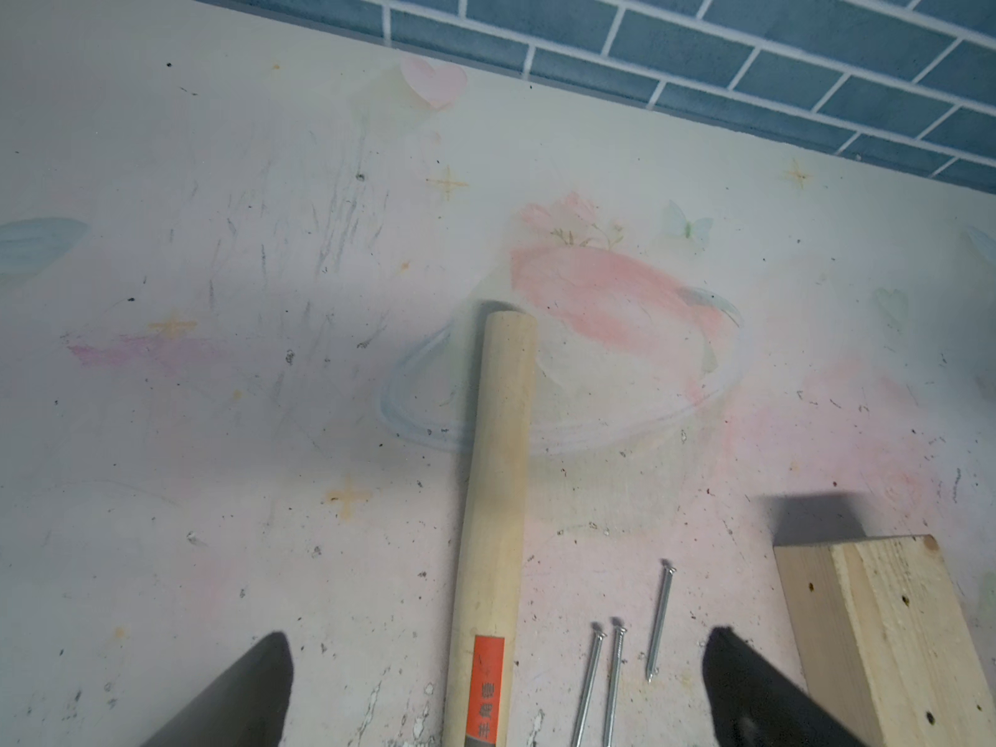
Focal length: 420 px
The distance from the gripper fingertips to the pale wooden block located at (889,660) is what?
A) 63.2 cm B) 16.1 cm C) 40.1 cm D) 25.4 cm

D

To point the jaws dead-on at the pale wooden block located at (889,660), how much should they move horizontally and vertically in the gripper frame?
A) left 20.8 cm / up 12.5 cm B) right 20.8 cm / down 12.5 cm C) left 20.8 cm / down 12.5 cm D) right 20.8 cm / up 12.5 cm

B

